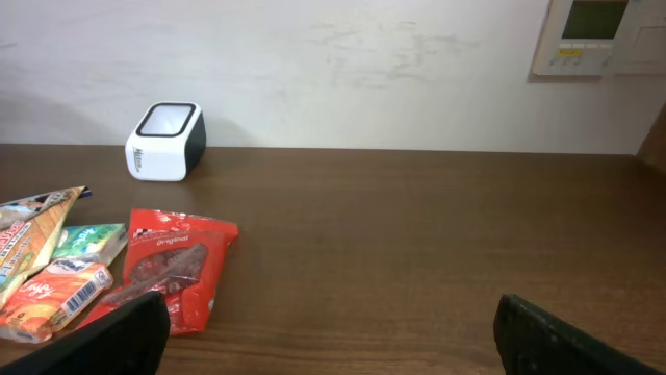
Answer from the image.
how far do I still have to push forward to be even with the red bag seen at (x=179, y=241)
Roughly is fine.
About 208 millimetres
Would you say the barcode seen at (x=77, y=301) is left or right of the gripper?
Left
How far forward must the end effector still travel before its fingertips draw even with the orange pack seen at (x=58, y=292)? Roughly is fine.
About 144 millimetres
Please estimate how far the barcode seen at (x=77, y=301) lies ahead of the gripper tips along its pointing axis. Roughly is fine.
About 144 millimetres
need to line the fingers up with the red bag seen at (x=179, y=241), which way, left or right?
Left
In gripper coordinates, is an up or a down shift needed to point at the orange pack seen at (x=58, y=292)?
Down
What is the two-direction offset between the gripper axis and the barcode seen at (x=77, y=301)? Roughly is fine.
215 millimetres to the left and 135 millimetres down
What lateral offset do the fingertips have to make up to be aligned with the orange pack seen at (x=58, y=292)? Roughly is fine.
228 millimetres to the left
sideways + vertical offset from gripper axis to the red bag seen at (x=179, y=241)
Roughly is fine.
150 millimetres to the left and 117 millimetres down
